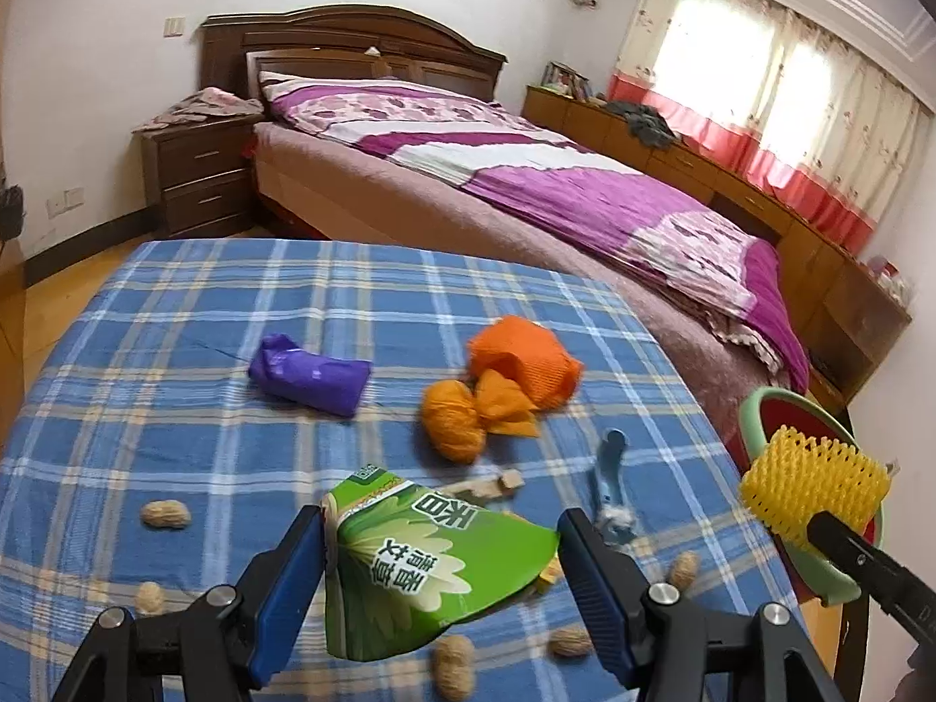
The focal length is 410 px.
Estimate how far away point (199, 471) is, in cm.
19.6
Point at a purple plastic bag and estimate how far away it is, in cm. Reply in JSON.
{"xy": [326, 384], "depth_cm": 23.7}
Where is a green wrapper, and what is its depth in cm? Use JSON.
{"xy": [420, 560], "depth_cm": 9.8}
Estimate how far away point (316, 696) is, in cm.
13.8
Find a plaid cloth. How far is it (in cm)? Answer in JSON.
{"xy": [144, 405], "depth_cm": 21.3}
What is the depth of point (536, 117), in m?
2.752
